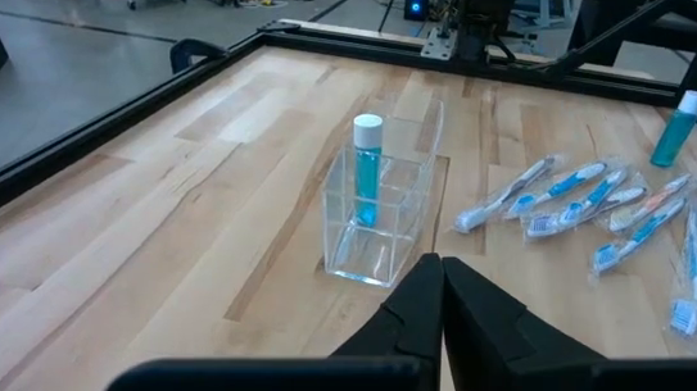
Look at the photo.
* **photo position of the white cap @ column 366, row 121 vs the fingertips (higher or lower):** higher
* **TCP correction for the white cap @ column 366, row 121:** 3.8 centimetres left, then 0.6 centimetres up
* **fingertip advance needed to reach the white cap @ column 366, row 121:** 21.1 centimetres
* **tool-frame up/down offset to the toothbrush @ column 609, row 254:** 10.1 centimetres down
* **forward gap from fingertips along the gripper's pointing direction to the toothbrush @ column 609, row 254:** 20.8 centimetres
